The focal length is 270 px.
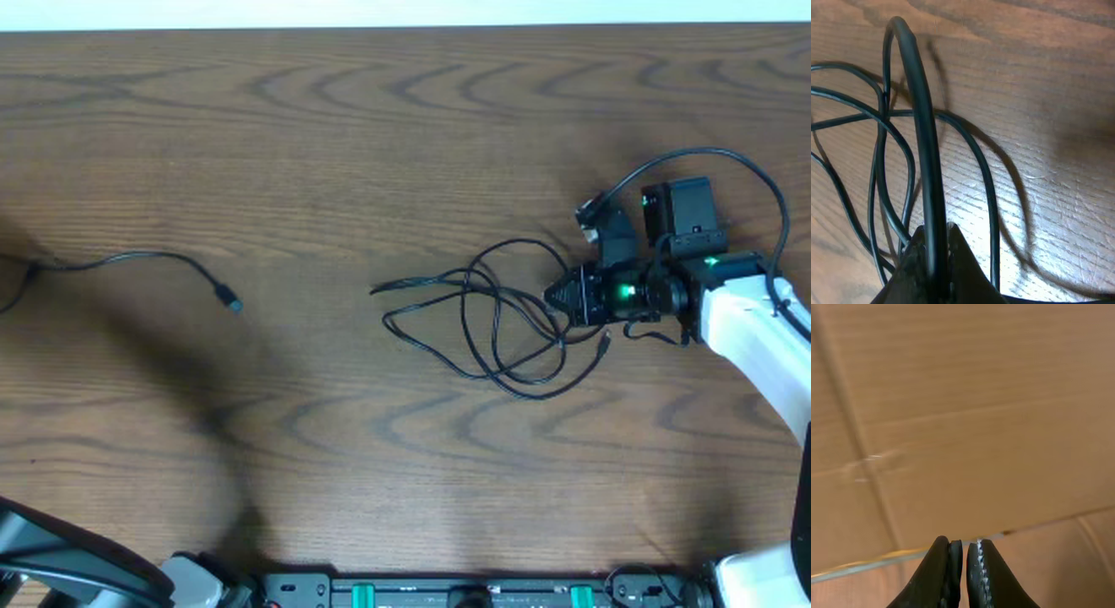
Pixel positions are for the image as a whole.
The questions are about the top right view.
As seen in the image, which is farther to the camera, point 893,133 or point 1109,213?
point 893,133

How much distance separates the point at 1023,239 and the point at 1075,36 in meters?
0.107

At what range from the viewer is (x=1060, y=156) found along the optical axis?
14.4 cm

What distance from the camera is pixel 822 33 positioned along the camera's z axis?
223 millimetres

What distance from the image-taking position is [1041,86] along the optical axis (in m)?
0.147

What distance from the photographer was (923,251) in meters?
0.073

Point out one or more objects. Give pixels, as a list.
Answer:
- cables (922,127)

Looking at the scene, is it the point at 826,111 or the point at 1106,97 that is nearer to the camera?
the point at 1106,97

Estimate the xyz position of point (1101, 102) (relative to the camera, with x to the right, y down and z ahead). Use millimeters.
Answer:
(64, -23, 135)

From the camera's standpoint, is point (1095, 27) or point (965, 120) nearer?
point (1095, 27)

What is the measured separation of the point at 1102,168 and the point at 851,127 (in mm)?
175

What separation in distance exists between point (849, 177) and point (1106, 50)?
0.191 meters

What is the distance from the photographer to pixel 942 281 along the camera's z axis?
0.063 meters

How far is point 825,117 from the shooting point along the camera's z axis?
0.226 metres

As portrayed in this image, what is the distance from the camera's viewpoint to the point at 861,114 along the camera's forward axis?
0.204 m

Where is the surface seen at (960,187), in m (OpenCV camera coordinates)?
(-0.002, 0.022, 0.170)

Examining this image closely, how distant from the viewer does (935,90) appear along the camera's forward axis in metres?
0.175

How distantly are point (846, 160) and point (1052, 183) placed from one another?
6.20 inches
